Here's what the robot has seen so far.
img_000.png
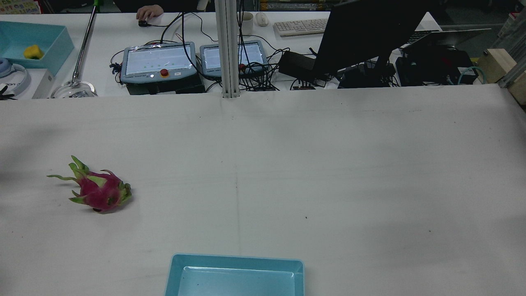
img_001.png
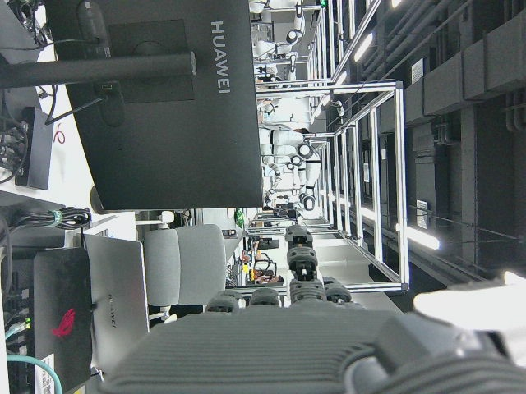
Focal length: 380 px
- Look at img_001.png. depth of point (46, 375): 24.0 inches.
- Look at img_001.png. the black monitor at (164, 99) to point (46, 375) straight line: 19.2 inches.
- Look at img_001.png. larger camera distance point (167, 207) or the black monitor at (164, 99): Point (167, 207).
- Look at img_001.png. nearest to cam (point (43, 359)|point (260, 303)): Point (260, 303).
